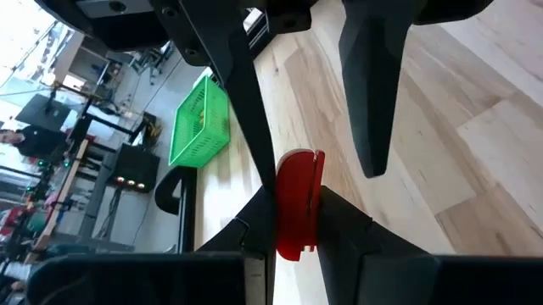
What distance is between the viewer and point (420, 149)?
21.5 centimetres

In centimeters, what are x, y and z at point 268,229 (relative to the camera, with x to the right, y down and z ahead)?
(-0.1, 1.9, 7.1)

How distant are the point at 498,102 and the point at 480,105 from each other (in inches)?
0.40

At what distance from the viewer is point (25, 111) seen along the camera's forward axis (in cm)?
288.9

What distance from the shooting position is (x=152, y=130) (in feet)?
11.592

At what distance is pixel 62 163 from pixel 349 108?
11.691 ft

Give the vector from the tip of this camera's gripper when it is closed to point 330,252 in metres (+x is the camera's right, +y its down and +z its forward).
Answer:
(0.006, 0.009, -0.030)

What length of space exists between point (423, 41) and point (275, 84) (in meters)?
0.218

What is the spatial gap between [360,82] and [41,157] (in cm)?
369.4

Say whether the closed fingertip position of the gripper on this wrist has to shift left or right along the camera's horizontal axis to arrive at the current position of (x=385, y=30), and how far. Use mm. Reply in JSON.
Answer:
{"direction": "right", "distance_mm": 26}

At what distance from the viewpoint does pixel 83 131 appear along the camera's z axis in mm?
3086

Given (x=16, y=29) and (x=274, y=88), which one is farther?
(x=16, y=29)

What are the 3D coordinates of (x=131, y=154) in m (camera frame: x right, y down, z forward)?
(-1.539, 0.001, 2.975)

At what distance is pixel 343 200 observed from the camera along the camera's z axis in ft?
0.294

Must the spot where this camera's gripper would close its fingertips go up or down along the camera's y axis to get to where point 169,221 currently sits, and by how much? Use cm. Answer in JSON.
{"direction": "down", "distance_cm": 57.0}

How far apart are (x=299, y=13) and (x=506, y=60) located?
16.8 centimetres

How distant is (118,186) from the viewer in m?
2.850

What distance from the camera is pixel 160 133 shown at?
328.1cm

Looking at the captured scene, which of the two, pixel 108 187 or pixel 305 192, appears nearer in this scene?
pixel 305 192

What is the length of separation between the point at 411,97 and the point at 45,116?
12.461 ft

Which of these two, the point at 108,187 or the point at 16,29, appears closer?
the point at 108,187

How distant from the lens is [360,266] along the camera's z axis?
60mm

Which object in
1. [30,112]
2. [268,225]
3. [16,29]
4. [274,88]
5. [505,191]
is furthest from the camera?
[16,29]

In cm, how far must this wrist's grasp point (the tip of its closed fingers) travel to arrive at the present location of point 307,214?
1.4

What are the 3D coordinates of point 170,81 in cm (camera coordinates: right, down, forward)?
(-138.8, -98.1, 368.3)

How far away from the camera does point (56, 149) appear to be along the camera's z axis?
291.1 cm

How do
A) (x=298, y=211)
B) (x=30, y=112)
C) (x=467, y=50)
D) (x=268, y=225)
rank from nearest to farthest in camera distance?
(x=268, y=225) < (x=298, y=211) < (x=467, y=50) < (x=30, y=112)
